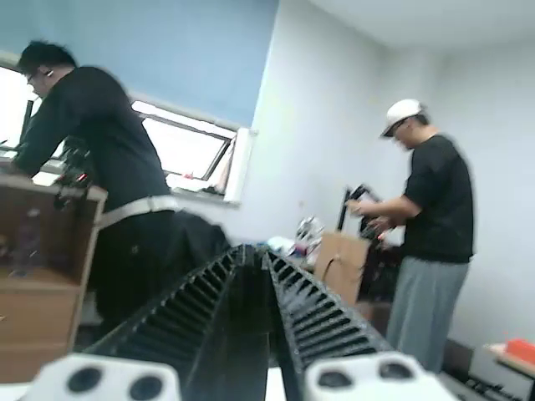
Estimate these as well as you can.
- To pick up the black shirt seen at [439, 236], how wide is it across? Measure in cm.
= 31.0
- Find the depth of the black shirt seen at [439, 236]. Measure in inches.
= 74.1
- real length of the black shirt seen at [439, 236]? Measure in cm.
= 62.6
